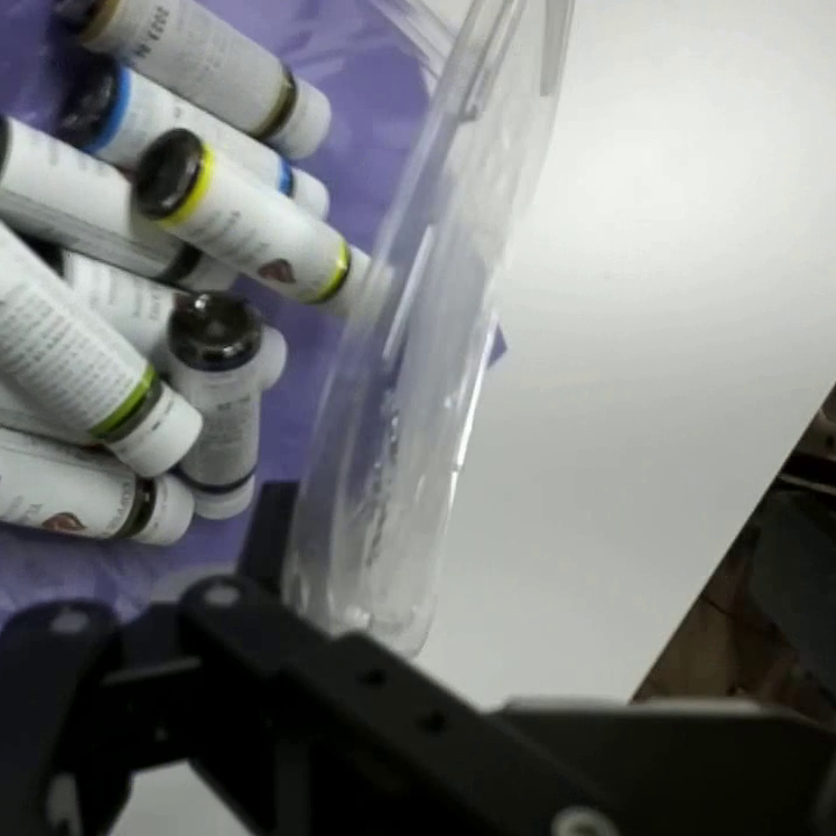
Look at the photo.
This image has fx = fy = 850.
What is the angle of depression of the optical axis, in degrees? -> 43
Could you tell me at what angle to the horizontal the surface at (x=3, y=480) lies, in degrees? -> 1
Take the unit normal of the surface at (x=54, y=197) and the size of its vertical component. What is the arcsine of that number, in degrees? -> 82
